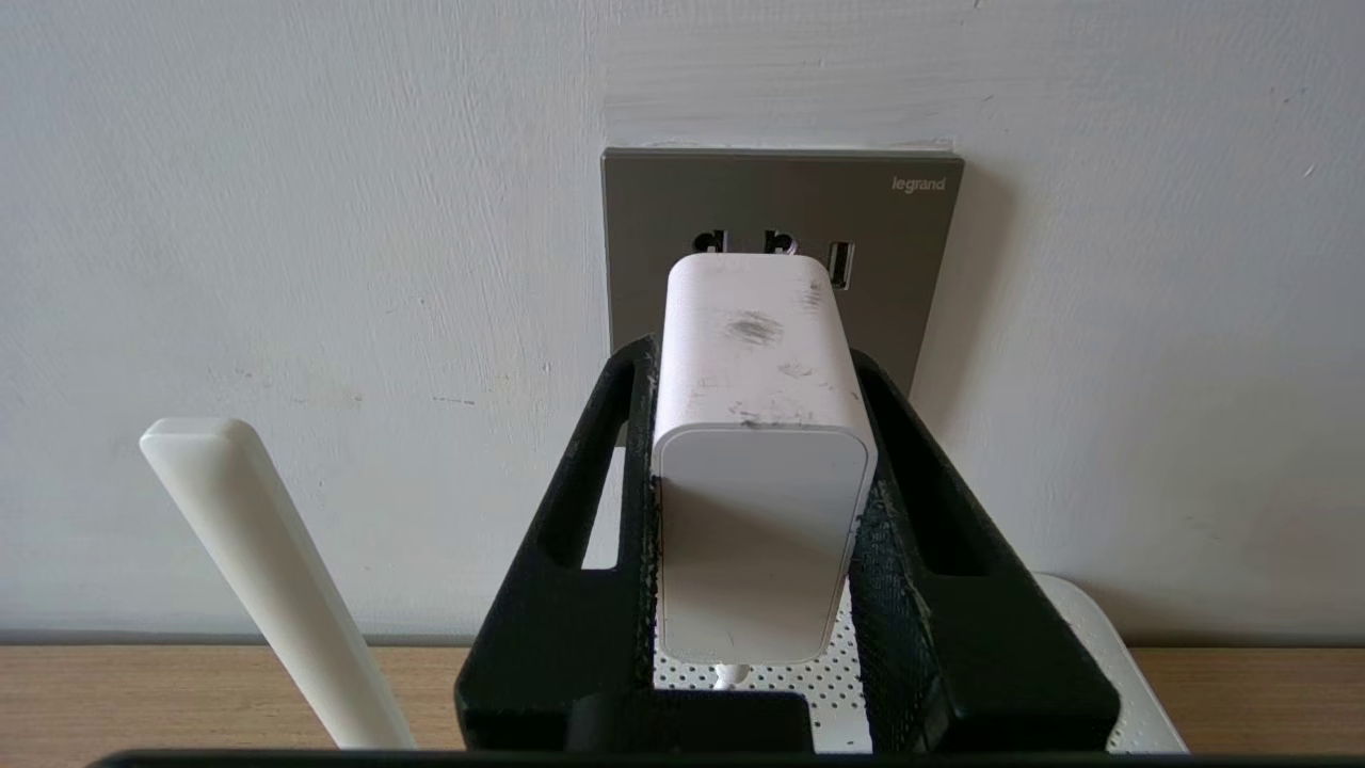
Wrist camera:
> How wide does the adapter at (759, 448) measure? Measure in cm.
3.0 cm
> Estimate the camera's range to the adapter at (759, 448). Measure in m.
0.090 m
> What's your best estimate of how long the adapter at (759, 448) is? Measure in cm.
7.2 cm
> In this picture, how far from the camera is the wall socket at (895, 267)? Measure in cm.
17.5 cm
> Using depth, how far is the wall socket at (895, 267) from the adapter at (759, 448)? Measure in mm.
104 mm
